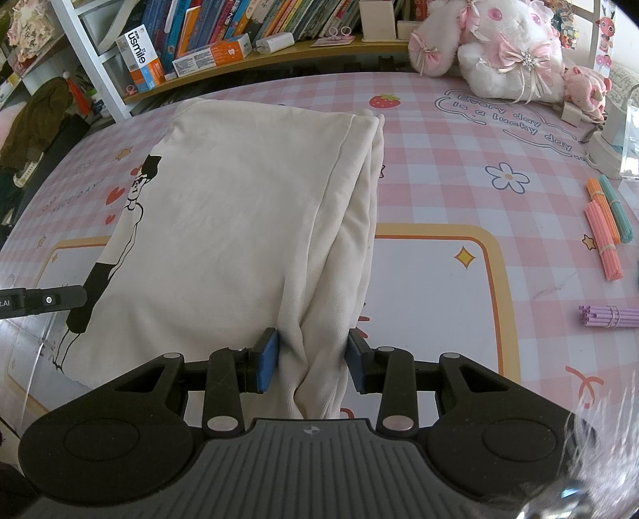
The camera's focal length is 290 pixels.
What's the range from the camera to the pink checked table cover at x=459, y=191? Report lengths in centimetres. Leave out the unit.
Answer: 21.7
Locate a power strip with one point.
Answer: Not found
